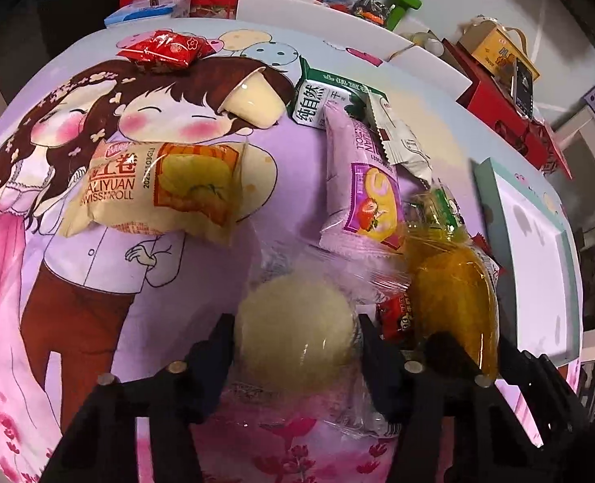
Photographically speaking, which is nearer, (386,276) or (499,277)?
(386,276)

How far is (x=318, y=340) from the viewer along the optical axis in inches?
3.63

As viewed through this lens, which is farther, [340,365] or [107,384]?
[340,365]

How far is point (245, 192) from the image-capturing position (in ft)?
0.474

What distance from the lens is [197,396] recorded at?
0.066m

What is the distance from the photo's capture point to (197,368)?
0.073m

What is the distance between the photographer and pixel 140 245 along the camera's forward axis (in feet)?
0.395

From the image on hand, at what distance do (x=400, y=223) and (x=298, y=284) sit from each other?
72mm

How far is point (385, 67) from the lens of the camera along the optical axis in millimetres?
267

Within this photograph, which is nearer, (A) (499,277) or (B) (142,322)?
(B) (142,322)

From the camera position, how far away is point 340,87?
0.503 ft

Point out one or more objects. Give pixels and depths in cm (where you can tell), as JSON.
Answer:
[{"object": "clear wrapper", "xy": [293, 337]}, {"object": "Swiss roll pack", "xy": [158, 189], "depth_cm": 10.4}, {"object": "green-white carton", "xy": [319, 97], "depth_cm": 16.0}, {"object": "purple roll pack", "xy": [365, 195], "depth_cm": 12.5}, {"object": "red candy pack", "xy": [161, 50]}, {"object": "jelly cup", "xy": [252, 101], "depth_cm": 15.3}]

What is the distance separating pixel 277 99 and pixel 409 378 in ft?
0.602

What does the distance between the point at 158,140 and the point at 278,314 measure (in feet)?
0.454

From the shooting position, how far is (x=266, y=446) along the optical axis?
0.100 m

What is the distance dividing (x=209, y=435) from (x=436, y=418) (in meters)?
0.110

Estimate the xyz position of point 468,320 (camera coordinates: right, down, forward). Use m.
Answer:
(0.082, 0.036, 0.095)

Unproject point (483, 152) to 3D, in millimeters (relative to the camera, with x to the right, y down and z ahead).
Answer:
(267, -132, 270)
